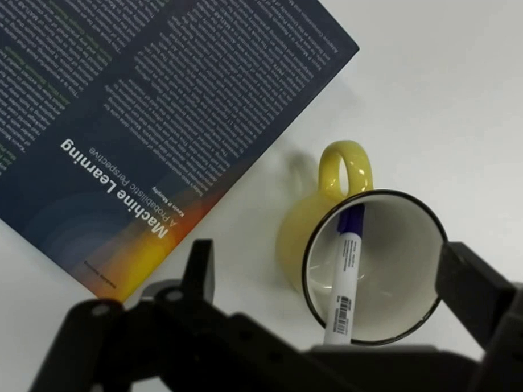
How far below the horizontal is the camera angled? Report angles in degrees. 77
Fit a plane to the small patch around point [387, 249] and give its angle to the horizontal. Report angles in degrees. 77
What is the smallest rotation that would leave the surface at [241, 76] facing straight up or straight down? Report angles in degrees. 1
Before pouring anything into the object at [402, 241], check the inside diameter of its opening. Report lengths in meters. 0.09
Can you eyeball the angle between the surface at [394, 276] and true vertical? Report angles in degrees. 6
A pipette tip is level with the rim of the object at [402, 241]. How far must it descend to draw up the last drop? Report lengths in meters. 0.08
